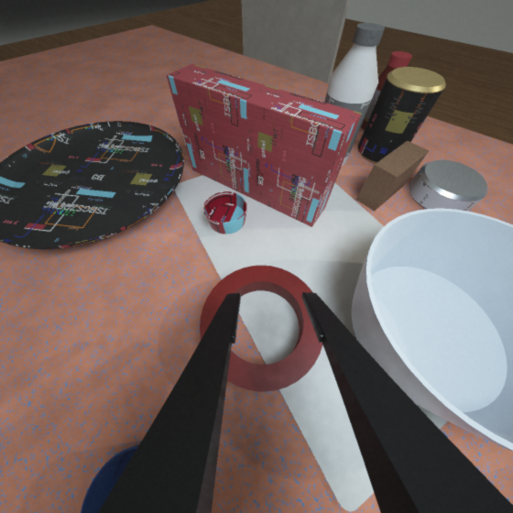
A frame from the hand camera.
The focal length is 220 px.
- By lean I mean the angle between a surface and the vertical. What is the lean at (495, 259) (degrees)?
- approximately 13°
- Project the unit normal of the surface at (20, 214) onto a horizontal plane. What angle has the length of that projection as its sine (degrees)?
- approximately 0°
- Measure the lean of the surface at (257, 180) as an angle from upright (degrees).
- approximately 0°
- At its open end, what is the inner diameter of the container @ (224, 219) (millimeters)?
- approximately 52 millimetres
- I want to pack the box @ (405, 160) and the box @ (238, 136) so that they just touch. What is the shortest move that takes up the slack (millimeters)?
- approximately 54 millimetres
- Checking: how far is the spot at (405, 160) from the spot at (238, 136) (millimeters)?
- approximately 211 millimetres
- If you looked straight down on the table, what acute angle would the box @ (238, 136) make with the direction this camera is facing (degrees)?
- approximately 57°
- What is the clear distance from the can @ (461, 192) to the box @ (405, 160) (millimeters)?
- approximately 6 millimetres
